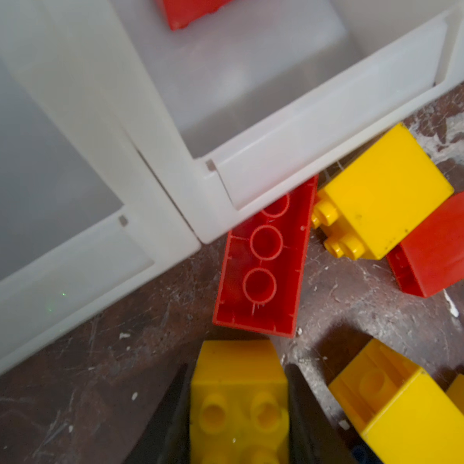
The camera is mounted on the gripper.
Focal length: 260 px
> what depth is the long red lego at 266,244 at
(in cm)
10.6 centimetres
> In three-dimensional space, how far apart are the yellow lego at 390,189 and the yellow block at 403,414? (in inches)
3.0 inches
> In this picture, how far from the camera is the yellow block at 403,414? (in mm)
92 millimetres
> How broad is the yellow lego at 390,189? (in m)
0.032 metres
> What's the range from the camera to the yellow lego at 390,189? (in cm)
9.6 centimetres
